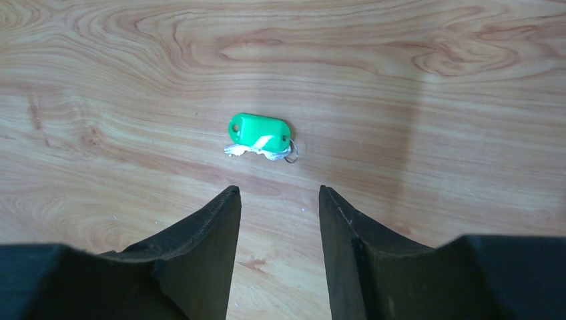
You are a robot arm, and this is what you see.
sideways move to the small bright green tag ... left by 8 mm
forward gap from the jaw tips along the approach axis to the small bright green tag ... 55 mm
